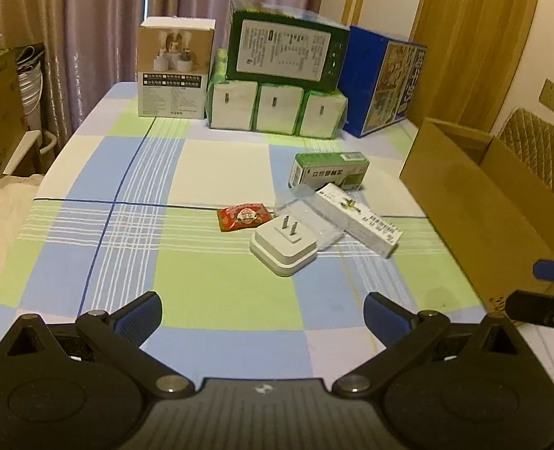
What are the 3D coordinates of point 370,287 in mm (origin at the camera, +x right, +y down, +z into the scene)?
(111, 74, 352)

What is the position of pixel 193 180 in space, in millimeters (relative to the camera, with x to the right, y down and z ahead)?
(-120, -64, 435)

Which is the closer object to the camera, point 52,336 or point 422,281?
point 52,336

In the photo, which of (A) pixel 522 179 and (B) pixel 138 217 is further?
(A) pixel 522 179

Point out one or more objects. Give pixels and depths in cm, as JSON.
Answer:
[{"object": "checked tablecloth", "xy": [205, 172], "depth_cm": 45.4}]

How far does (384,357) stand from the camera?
71 mm

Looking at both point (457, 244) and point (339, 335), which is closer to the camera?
point (339, 335)

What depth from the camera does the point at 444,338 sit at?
3.16 inches

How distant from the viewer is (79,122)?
4.530ft

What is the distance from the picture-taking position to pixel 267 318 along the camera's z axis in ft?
0.977

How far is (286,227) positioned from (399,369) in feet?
0.954

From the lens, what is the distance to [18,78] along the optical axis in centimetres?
86.4

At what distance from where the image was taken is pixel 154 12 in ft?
3.627

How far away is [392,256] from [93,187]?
42.5 cm

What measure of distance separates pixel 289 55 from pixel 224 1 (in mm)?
1053

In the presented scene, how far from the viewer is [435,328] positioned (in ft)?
0.271

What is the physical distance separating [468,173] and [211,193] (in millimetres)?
368

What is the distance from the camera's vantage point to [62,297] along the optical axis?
25.7 centimetres
